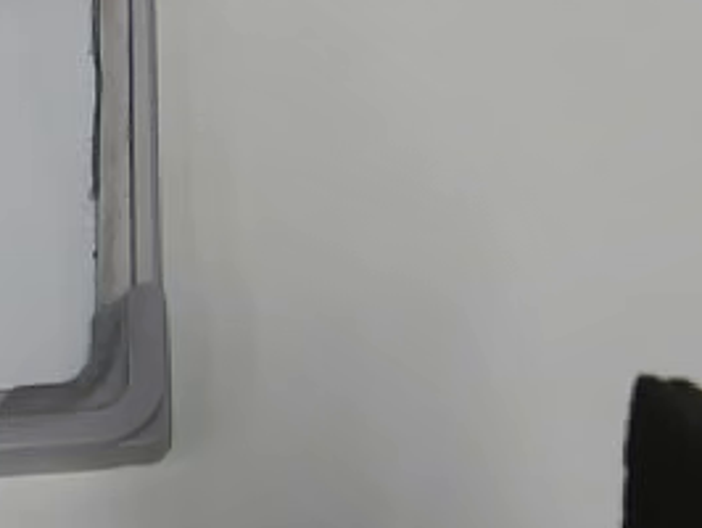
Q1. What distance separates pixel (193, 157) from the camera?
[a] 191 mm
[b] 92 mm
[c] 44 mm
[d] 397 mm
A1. [d]

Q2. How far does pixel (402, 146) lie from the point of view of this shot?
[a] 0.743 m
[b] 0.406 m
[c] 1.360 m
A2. [b]

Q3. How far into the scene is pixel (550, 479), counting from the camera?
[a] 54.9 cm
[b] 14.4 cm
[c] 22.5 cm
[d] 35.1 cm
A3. [d]

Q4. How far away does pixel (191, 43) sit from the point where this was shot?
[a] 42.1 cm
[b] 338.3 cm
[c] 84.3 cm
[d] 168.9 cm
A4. [a]

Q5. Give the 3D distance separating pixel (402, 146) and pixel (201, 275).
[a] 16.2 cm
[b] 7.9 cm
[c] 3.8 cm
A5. [b]

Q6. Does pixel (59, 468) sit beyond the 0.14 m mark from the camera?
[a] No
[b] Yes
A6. [b]

